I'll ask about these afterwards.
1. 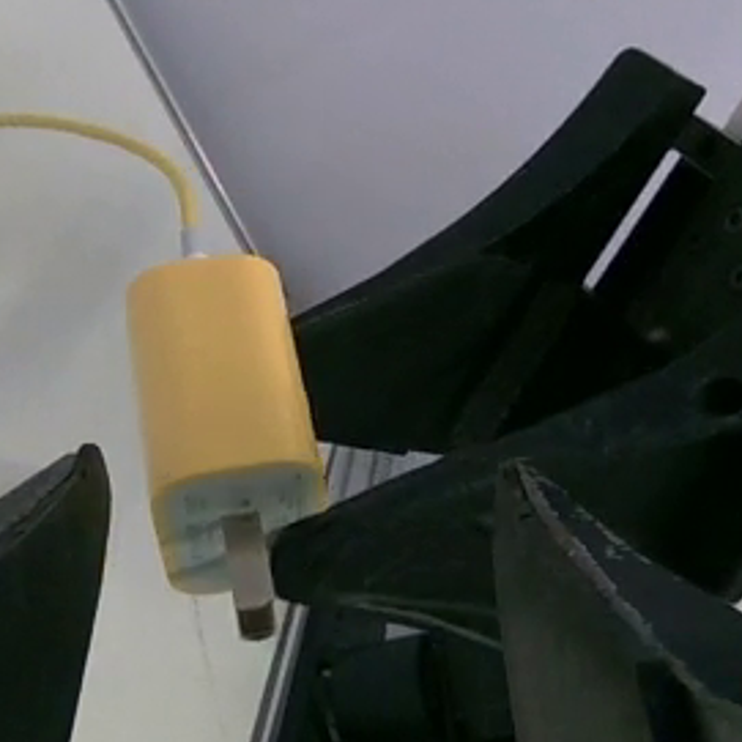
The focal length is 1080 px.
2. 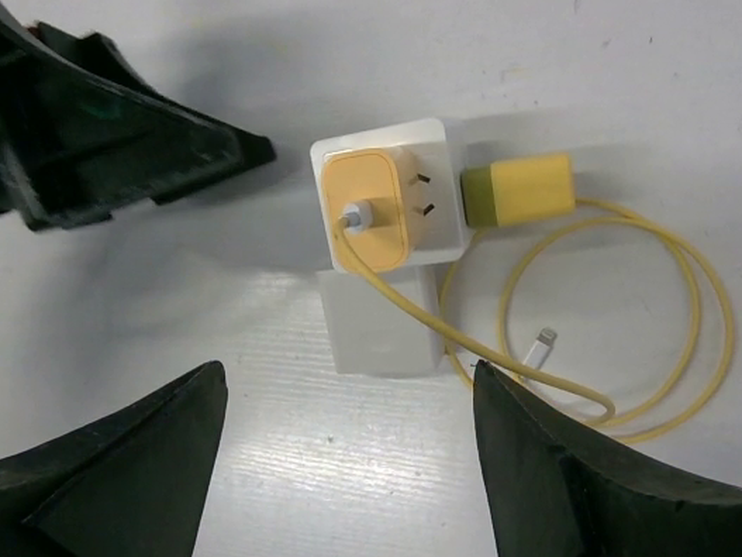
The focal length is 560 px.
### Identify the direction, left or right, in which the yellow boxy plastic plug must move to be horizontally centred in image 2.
Left.

